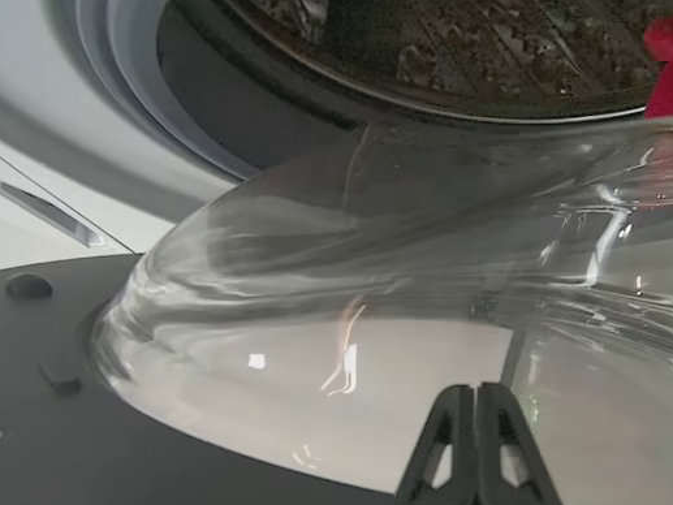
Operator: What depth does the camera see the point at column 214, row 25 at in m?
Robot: 0.349 metres
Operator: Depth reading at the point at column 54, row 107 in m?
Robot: 0.364 metres
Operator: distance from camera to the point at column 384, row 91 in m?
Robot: 0.411 metres
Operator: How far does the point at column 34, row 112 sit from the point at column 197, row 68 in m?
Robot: 0.096 metres
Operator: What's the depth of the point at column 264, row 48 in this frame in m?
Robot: 0.380 metres
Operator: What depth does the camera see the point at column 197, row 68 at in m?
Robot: 0.337 metres
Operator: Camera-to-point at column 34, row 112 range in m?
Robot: 0.373 metres
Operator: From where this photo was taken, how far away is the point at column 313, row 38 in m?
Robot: 0.407 metres
